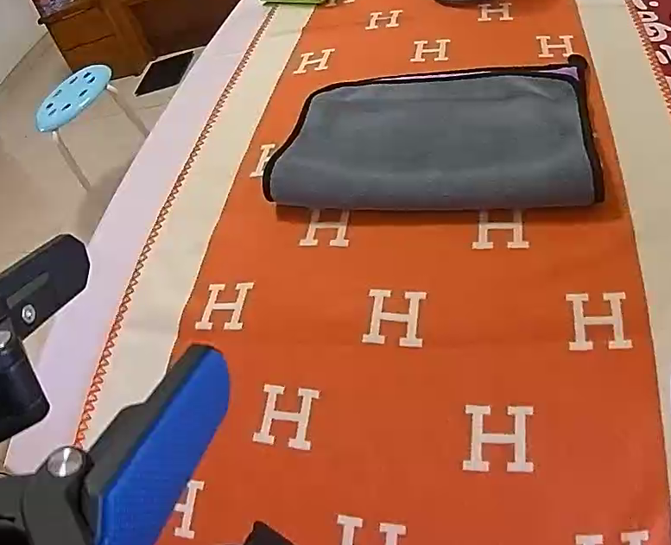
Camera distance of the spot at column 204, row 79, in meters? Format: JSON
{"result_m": 0.693}
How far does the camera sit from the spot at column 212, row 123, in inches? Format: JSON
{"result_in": 24.4}
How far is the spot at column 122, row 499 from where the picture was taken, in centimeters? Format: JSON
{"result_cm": 8.3}
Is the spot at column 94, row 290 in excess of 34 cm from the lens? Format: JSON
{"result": true}
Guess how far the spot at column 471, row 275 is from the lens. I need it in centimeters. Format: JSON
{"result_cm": 39.4}
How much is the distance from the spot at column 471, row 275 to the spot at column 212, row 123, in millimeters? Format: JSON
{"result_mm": 386}
